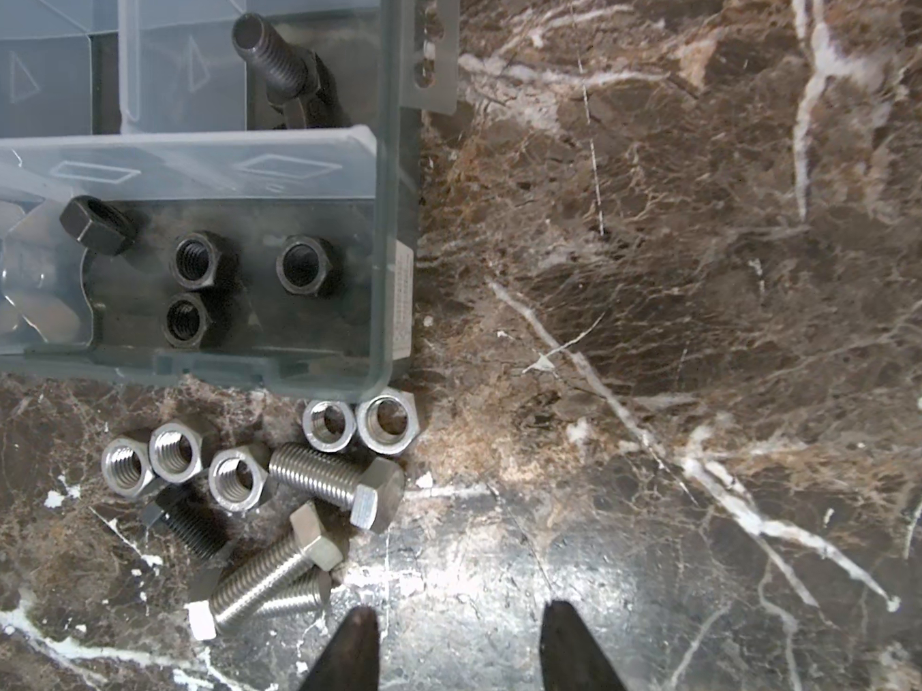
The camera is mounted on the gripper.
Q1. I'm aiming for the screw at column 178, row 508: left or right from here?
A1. left

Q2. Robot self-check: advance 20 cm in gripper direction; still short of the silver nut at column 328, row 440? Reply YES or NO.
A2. NO

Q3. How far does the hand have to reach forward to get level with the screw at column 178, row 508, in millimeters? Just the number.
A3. 87

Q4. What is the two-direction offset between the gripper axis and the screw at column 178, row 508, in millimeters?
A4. left 117; down 49

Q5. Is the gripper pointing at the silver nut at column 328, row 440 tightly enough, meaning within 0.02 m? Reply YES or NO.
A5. NO

